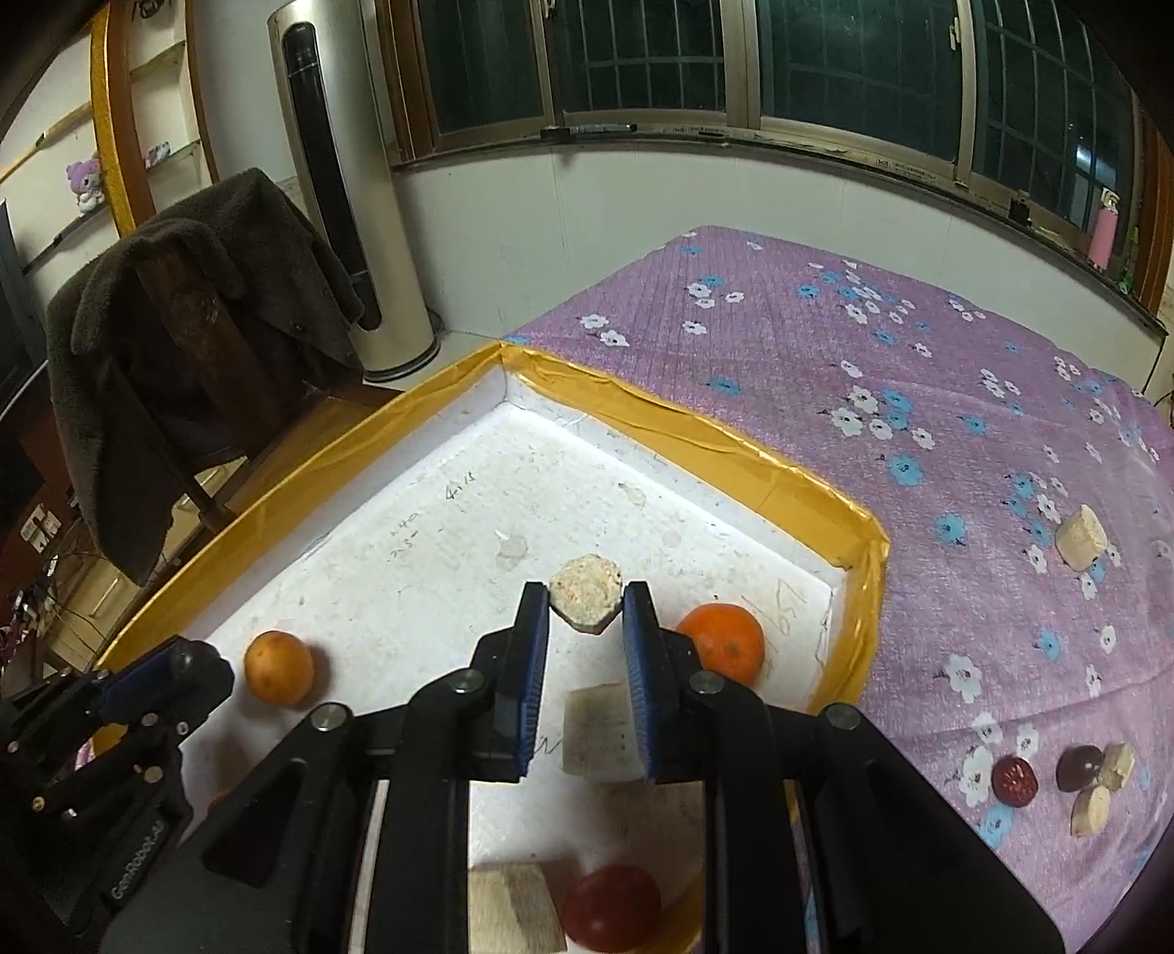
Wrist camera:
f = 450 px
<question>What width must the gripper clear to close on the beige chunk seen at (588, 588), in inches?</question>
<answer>approx. 0.8in</answer>
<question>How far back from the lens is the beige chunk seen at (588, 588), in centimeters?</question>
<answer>approx. 11.8cm</answer>
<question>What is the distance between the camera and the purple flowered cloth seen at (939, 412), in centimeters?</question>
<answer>approx. 24.3cm</answer>
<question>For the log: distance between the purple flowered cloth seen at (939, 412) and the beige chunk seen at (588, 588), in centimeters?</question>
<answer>approx. 29.2cm</answer>
